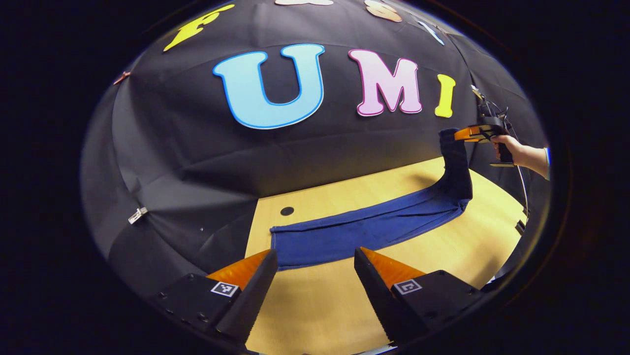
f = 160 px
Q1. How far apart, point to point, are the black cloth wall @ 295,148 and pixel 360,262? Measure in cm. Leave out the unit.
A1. 47.8

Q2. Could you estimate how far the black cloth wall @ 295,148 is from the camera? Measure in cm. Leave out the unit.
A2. 53.8

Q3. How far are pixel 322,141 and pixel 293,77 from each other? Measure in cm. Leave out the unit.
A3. 27.1

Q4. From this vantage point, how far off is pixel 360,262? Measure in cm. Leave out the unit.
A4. 12.7

